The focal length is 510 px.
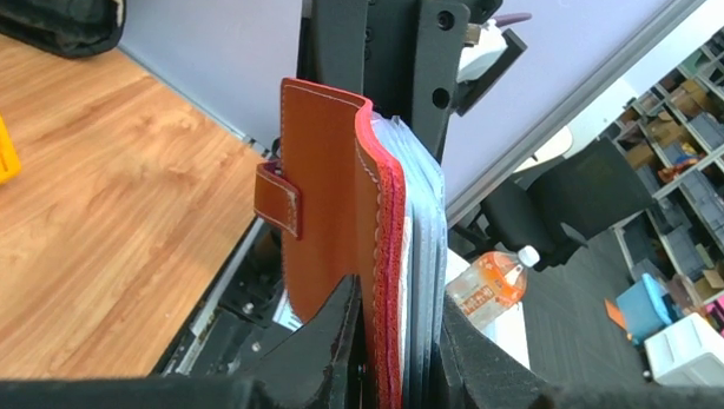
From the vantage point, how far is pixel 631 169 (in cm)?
249.1

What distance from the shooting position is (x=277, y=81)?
90.0cm

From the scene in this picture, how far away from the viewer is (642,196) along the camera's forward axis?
2.373 meters

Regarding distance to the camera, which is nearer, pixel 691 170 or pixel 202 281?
pixel 202 281

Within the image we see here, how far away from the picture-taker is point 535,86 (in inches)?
32.01

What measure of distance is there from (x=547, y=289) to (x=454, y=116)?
2.725 meters

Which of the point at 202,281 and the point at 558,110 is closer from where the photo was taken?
the point at 202,281

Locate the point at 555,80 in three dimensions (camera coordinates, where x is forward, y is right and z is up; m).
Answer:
(0.801, 0.313, 0.199)

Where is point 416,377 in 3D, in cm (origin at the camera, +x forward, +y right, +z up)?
(9.7, 1.1, -3.3)

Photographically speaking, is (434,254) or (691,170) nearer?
(434,254)

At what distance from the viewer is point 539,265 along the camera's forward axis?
2495 mm

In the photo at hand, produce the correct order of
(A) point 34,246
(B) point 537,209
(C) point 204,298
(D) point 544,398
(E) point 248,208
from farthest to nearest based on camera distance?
(B) point 537,209
(E) point 248,208
(C) point 204,298
(A) point 34,246
(D) point 544,398

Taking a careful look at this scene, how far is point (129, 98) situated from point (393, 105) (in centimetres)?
66.9

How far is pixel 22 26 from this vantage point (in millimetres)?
704

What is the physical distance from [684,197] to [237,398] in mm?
5652

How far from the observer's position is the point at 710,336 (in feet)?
10.281

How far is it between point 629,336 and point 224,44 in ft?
12.327

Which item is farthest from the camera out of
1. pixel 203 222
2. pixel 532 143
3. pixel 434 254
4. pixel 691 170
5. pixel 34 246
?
pixel 691 170

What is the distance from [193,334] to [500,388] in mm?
568

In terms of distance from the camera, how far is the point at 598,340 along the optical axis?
10.659ft

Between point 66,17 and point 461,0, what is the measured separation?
2.084ft

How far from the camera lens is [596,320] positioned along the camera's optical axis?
3.447m

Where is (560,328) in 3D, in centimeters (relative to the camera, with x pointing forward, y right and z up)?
(303.8, 123.1, -76.6)
